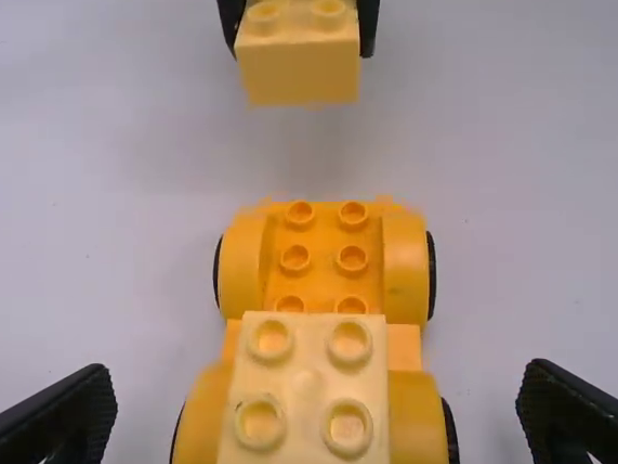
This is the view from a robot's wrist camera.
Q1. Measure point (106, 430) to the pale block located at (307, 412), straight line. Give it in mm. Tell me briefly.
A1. 47 mm

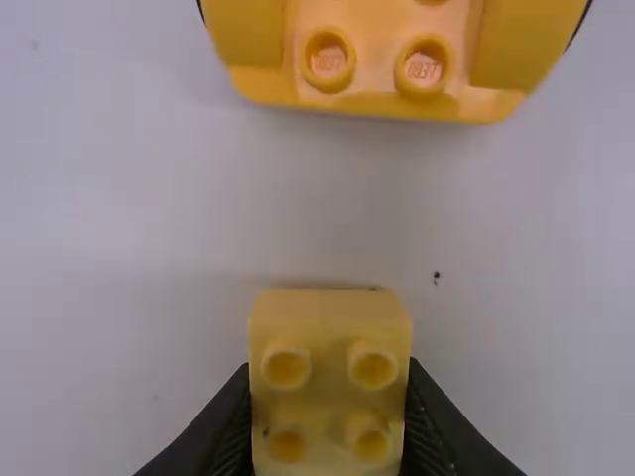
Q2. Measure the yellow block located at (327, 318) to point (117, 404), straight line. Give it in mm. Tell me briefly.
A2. 79 mm

